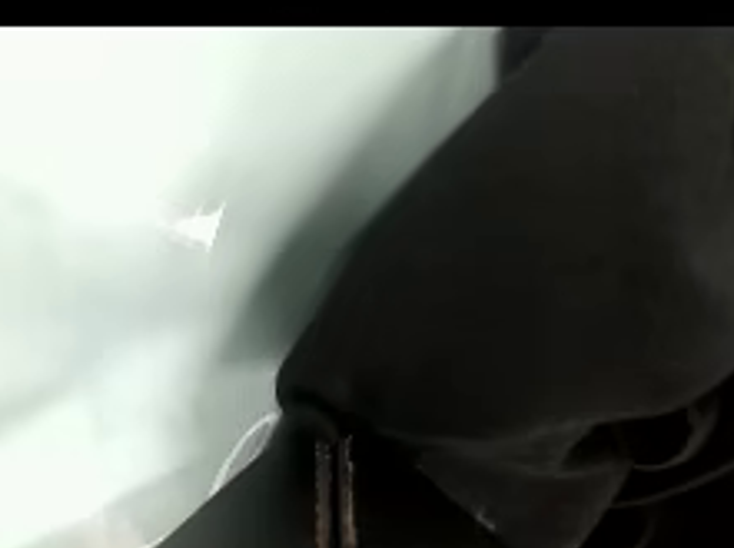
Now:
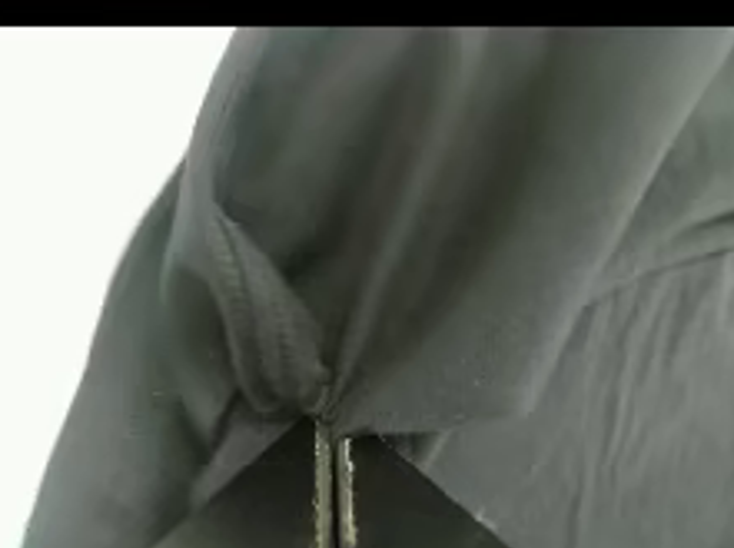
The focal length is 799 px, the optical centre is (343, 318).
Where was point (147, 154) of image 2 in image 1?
out of view
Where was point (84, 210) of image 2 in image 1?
out of view
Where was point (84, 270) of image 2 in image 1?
out of view
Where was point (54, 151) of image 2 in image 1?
out of view
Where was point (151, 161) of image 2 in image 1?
out of view
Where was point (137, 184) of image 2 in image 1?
out of view
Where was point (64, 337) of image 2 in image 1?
out of view
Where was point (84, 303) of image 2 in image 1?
out of view
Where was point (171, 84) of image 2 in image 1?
out of view
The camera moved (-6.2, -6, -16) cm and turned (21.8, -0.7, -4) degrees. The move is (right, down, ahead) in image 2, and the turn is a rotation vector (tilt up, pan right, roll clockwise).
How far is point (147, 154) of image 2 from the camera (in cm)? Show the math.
Same point in image 1: out of view, so can't triangulate
Depth by eye ≈ 18.9 cm
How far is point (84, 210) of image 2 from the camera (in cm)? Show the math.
Same point in image 1: out of view, so can't triangulate
Depth by eye ≈ 18.5 cm
